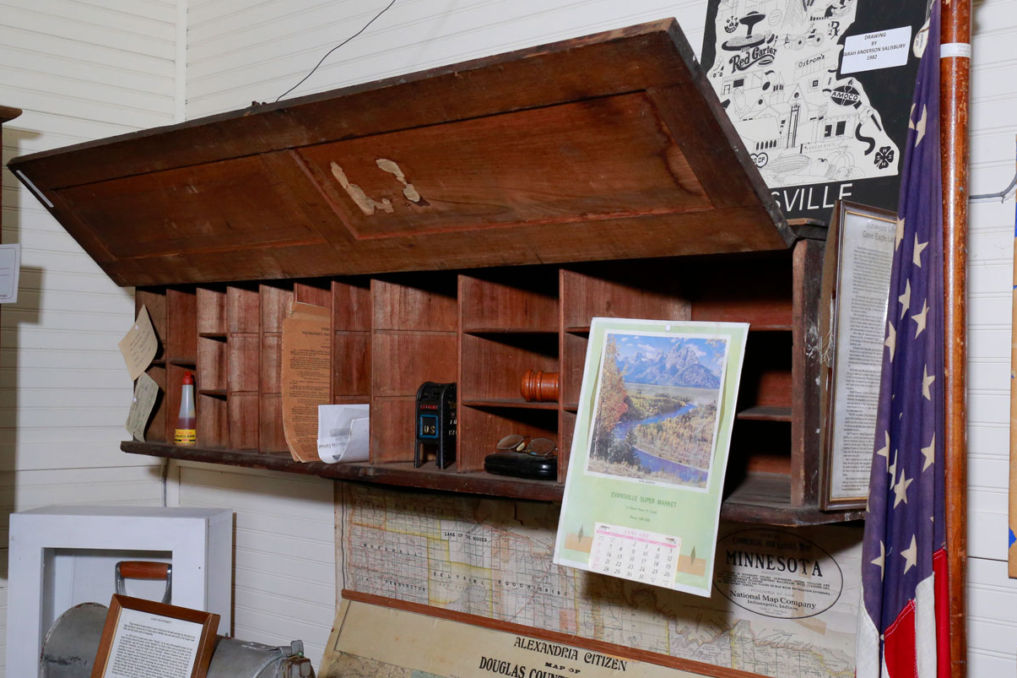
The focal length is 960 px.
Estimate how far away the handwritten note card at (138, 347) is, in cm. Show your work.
Opposite edges: (145, 306), (131, 379)
True size ≈ 29.1 cm
Size in pixels = √((145 - 131)² + (379 - 306)²) = 74 px
Depth = focal length · true size / size in pixels = 960 · 29.1 / 74 = 377.5 cm
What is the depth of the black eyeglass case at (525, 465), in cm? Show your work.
Opposite edges: (484, 460), (557, 469)
True size ≈ 19.6 cm
Size in pixels = √((557 - 484)² + (469 - 460)²) = 74 px
Depth = focal length · true size / size in pixels = 960 · 19.6 / 74 = 254.3 cm
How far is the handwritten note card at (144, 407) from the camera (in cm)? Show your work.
Opposite edges: (149, 375), (134, 438)
True size ≈ 25.3 cm
Size in pixels = √((149 - 134)² + (438 - 375)²) = 65 px
Depth = focal length · true size / size in pixels = 960 · 25.3 / 65 = 373.7 cm
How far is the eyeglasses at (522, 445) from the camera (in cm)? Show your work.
Opposite edges: (497, 442), (557, 449)
True size ≈ 17.3 cm
Size in pixels = √((557 - 497)² + (449 - 442)²) = 60 px
Depth = focal length · true size / size in pixels = 960 · 17.3 / 60 = 276.8 cm
